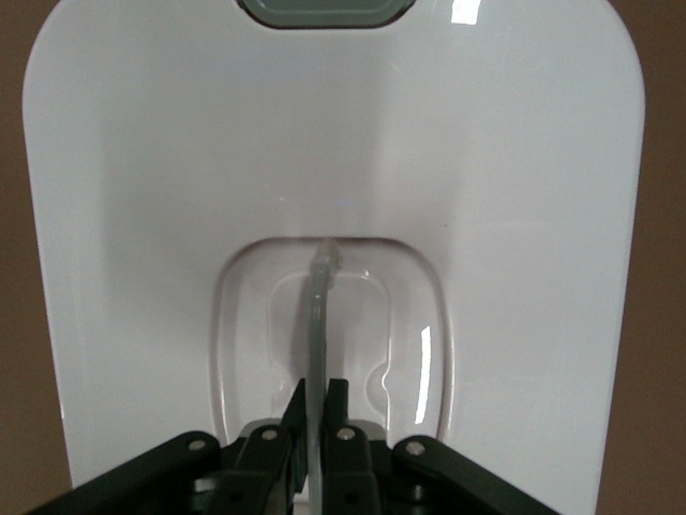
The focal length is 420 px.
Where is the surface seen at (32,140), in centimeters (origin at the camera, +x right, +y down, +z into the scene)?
(-12.9, -5.0, 16.9)

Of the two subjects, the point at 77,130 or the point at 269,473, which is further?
the point at 77,130

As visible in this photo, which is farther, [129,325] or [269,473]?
[129,325]

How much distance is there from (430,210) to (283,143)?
69 mm

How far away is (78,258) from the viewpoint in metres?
0.183

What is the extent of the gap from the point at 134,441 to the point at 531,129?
22.6 centimetres

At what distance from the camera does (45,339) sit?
0.647ft

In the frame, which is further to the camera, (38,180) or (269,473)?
(38,180)

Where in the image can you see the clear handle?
[318,311]

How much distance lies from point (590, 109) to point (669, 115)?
3.1cm

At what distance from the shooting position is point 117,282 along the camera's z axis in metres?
0.187

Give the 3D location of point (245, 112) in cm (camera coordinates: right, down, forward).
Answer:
(-4.2, -6.2, 17.2)

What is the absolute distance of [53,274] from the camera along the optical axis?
0.595ft

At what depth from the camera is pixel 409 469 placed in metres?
0.104

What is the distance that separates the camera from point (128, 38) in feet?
0.526

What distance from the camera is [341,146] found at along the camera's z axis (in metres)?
0.175

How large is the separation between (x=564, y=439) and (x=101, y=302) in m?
0.223

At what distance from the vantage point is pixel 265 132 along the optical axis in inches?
6.88
